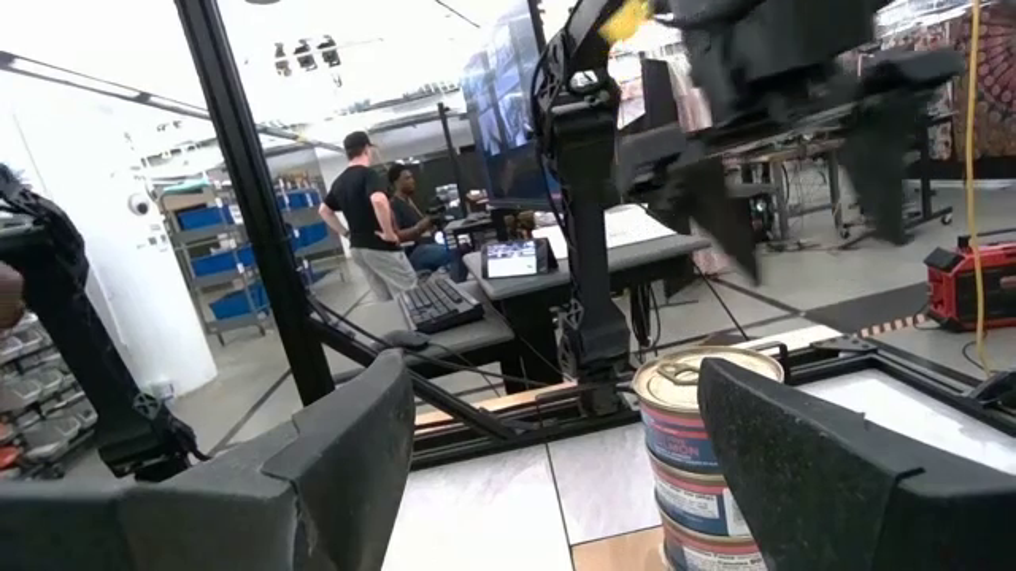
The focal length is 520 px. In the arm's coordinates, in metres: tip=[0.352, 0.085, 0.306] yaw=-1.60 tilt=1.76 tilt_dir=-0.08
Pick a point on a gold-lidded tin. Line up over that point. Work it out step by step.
Gold-lidded tin: pixel (664, 383)
Spot straight below the gripper: below the picture
Offset right in the picture ~ 0.061 m
Offset up in the picture ~ 0.192 m
Picture right, in the arm's axes = (cos(yaw), sin(yaw)) = (cos(-1.60), sin(-1.60)) = (-0.029, -1.000)
Picture up, in the arm's axes = (-sin(yaw), cos(yaw)) = (1.000, -0.029)
Move = offset right * picture right + offset up * picture up = 0.061 * (-0.029, -1.000) + 0.192 * (1.000, -0.029) = (0.190, -0.067) m
Goal = tip + move = (0.352, 0.085) + (0.190, -0.067) = (0.542, 0.018) m
Length of the move = sqrt(0.190**2 + (-0.067)**2) = 0.201 m
Lined up before the move (within 0.02 m)? 0.201 >= 0.02, so no
